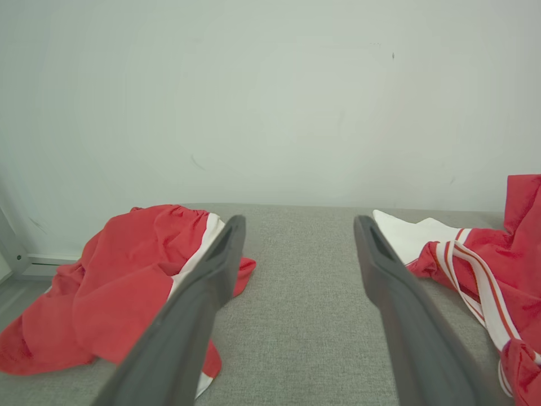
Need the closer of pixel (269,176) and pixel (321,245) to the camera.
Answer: pixel (321,245)
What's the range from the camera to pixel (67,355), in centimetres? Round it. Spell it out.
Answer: twenty-four centimetres
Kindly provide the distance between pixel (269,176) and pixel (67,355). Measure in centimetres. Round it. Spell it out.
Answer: forty-four centimetres
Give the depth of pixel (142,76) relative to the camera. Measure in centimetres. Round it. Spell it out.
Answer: fifty-four centimetres
